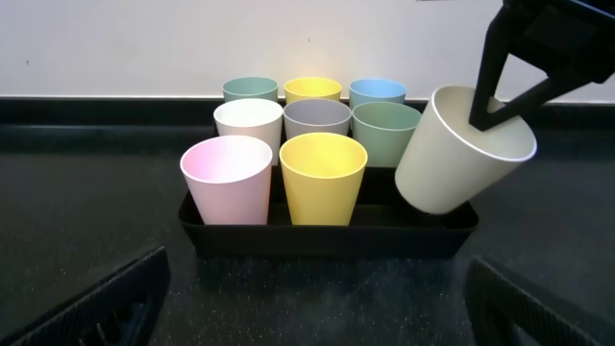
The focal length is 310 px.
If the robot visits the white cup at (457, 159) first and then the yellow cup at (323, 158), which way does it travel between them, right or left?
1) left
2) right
1
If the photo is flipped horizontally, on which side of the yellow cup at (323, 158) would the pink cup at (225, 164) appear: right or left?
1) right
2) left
1
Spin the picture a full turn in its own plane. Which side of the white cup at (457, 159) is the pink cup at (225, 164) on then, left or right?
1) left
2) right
1
